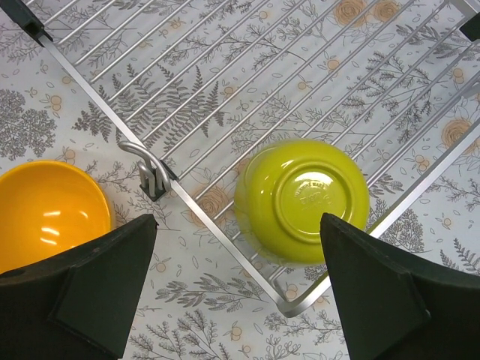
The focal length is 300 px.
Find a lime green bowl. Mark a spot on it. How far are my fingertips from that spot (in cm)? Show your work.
Where the fingertips would meet: at (237, 221), depth ≈ 14.9 cm
Lime green bowl: at (304, 201), depth ≈ 20.8 cm
Forward = object depth - fingertip depth = 20.8 - 14.9 = 5.9 cm
Right of the fingertips ≈ 4.6 cm
Down from the fingertips ≈ -0.6 cm
Straight-line distance = √(forward² + right² + down²) = √(5.9² + 4.6² + (-0.6)²) = 7.5 cm
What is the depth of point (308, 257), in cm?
21.0
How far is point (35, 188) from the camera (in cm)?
26.1
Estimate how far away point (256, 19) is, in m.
0.318
